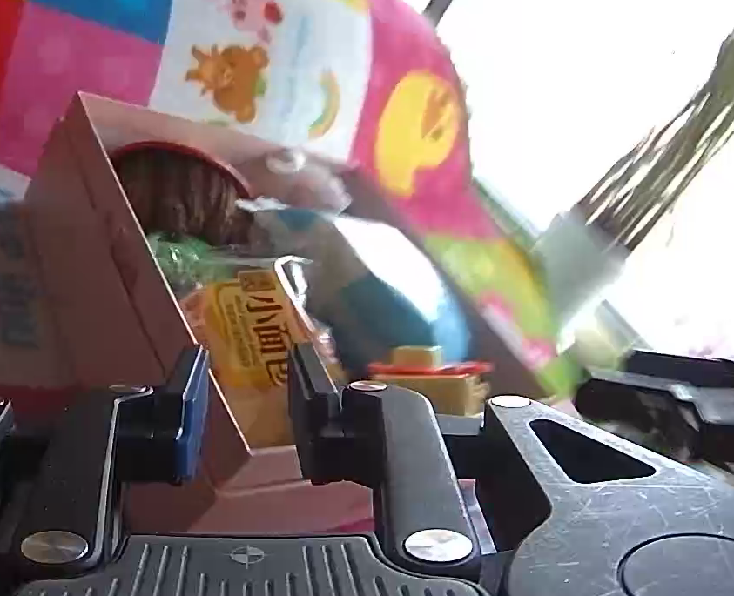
[request] The blue packet seen at (374,305) vs the yellow snack packet seen at (248,331): is the first one nearer the camera? Yes or no?
[reply] no
[request] please estimate depth for the pink cardboard box seen at (104,271)
(Unit: cm)
[reply] 22.2
[request] Is the point at (701,331) less than 330 centimetres out from the lens? Yes or no?
[reply] yes
[request] Which object, the point at (591,585) or the point at (197,224), has more distance to the camera?
[reply] point at (197,224)
[request] Depth to the point at (483,2), please. (Unit: cm)
[reply] 256.0
[request] How much distance separates the camera from the point at (282,253)? (Unit: cm)
[reply] 28.2
[request] Estimate the camera's range to the point at (622,192). (Unit: cm)
[reply] 183.5
